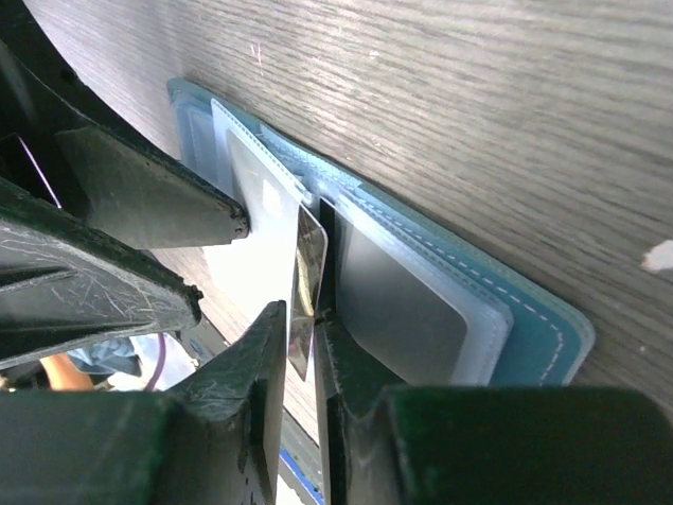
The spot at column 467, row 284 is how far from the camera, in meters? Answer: 0.093 m
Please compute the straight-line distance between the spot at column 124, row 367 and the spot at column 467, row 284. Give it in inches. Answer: 41.2 in
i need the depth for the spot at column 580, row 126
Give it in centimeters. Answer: 6.8 cm
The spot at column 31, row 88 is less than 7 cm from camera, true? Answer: No
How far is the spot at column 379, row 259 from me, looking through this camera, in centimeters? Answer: 11.1 cm
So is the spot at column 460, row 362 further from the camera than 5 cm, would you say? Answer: Yes
